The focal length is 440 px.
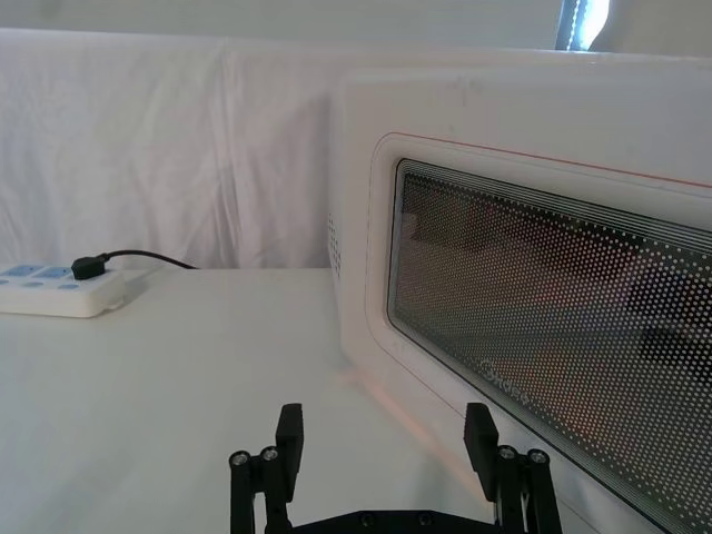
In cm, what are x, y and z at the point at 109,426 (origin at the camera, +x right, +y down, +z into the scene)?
(-18.6, 11.9, 32.5)

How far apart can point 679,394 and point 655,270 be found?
0.05 meters

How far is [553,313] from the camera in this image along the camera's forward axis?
0.20 metres

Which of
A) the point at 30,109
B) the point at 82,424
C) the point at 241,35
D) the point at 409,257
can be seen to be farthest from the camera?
the point at 241,35

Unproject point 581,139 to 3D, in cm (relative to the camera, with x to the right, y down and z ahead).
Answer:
(9.0, -5.2, 17.8)

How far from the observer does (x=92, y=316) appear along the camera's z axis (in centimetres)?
47.9

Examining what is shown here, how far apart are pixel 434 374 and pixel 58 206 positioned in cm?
60.1

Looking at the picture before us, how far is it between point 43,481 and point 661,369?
0.35m

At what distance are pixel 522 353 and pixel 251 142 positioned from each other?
1.680 ft

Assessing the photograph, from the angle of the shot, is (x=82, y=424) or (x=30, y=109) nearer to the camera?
(x=82, y=424)

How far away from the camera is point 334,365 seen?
0.41 m

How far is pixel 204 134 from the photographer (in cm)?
61.0

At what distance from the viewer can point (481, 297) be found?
0.24 meters

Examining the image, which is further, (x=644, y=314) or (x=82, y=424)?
(x=82, y=424)

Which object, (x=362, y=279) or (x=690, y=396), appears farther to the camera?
(x=362, y=279)

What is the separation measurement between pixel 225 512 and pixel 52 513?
100mm

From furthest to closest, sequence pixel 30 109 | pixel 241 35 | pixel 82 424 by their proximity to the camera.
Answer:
pixel 241 35 > pixel 30 109 > pixel 82 424

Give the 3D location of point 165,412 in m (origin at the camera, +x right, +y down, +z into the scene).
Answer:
(-0.151, 0.114, 0.342)

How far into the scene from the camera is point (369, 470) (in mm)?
294

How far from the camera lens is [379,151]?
0.30m

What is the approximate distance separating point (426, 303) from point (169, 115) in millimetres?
490

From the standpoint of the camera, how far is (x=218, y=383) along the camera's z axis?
0.38m

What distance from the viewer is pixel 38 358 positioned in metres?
0.40
